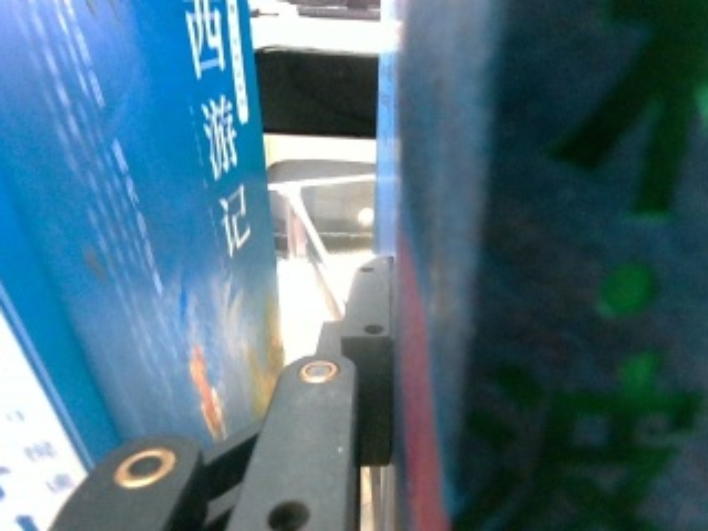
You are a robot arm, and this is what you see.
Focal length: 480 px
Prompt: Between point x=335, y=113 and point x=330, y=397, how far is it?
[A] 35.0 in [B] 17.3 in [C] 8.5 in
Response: [A] 35.0 in

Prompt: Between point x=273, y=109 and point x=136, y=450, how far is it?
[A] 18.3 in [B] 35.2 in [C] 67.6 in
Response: [B] 35.2 in

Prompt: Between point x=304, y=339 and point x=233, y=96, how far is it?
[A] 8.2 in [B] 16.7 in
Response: [A] 8.2 in

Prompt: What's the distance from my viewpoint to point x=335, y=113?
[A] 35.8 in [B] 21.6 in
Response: [A] 35.8 in

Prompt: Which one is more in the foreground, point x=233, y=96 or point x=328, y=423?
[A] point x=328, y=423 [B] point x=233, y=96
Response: [A] point x=328, y=423

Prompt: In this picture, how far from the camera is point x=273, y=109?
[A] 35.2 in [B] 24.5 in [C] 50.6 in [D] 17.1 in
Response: [A] 35.2 in

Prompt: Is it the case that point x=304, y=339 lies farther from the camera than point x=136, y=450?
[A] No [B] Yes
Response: [B] Yes

